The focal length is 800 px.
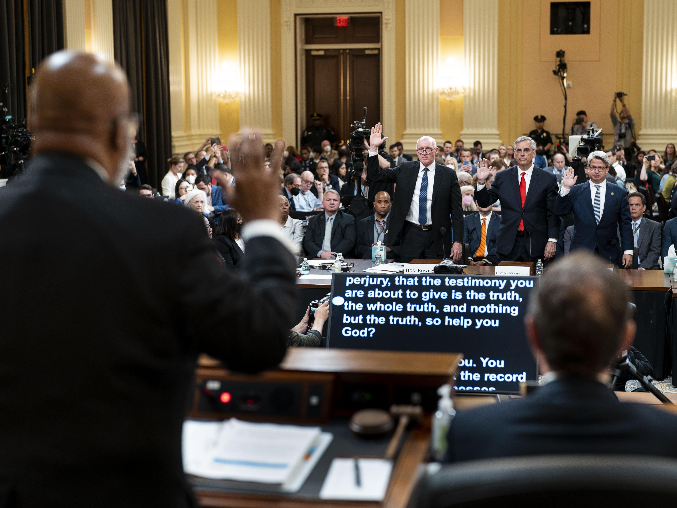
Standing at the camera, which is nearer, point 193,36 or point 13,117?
point 13,117

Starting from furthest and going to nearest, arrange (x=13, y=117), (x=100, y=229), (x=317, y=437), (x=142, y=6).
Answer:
(x=142, y=6)
(x=13, y=117)
(x=317, y=437)
(x=100, y=229)

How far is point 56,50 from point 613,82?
10.1m

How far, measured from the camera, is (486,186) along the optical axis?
8869mm

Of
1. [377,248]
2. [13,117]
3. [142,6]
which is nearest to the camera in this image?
[377,248]

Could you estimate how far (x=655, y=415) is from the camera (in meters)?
1.31

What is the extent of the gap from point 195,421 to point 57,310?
0.60 meters

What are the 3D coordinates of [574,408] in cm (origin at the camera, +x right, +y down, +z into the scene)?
(38, 25, 128)

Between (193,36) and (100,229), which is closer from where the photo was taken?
(100,229)

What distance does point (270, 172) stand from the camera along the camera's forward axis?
1448 millimetres

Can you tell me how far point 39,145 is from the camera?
1258 millimetres

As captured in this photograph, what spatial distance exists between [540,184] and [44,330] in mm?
5810

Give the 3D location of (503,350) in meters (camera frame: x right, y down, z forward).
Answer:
(0.59, 0.34, 2.86)

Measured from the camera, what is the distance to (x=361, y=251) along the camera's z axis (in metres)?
7.07

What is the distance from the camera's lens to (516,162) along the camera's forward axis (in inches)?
379

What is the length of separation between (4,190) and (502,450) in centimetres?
90

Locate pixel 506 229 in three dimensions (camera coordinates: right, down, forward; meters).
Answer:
(1.39, -0.21, 6.64)

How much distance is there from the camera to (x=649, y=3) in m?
14.6

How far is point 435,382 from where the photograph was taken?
168cm

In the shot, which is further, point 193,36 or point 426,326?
point 193,36

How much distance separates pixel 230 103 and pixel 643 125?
7.85 metres

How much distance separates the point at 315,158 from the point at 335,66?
323 centimetres

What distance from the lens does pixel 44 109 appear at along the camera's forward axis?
123cm
